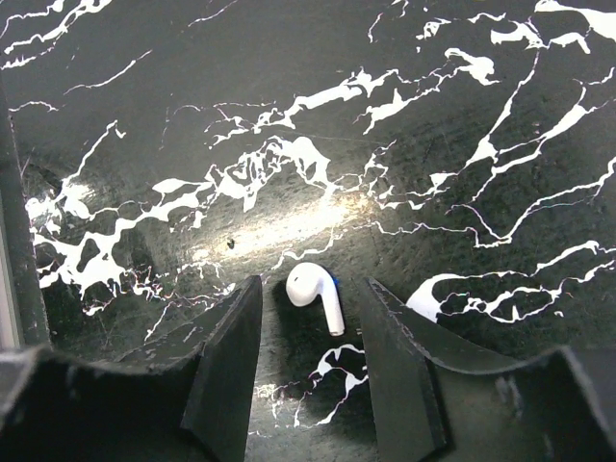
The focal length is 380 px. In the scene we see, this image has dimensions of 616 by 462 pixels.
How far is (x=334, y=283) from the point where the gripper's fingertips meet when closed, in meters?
0.013

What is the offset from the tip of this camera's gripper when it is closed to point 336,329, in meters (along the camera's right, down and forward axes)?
(0.012, 0.018, 0.002)

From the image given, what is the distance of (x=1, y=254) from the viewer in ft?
0.656

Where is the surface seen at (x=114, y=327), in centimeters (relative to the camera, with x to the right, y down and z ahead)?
(-9.4, 4.4, 17.8)

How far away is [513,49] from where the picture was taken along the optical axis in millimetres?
148

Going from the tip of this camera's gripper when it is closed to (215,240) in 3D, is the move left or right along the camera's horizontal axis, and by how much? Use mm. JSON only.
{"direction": "left", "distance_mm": 42}

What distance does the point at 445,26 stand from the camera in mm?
155

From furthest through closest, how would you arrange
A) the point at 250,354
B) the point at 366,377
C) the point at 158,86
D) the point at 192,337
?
the point at 158,86 → the point at 366,377 → the point at 250,354 → the point at 192,337

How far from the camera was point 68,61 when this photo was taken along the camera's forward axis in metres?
0.198

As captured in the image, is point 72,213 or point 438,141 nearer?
point 438,141

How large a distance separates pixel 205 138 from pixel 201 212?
35 mm

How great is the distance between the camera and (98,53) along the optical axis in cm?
19.4

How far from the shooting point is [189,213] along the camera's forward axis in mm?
174

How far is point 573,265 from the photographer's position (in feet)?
0.449

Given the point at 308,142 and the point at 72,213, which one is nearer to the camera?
the point at 308,142

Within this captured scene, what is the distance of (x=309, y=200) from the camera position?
162 millimetres

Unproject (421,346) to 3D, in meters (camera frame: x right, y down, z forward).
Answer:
(0.023, 0.024, 0.080)

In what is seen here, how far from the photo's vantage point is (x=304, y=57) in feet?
0.551

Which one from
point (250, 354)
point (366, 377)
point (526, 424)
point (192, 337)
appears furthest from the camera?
point (366, 377)

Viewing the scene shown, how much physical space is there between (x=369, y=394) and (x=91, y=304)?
0.137 meters

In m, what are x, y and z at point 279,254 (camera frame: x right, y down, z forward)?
(-0.014, 0.008, 0.163)

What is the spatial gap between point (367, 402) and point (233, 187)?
0.107 m

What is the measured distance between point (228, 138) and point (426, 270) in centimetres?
10.5

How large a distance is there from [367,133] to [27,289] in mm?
191

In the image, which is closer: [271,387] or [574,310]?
[574,310]

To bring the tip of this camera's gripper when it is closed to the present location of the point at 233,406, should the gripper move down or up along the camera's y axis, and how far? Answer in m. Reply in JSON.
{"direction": "down", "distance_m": 0.025}

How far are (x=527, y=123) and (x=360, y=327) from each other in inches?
4.06
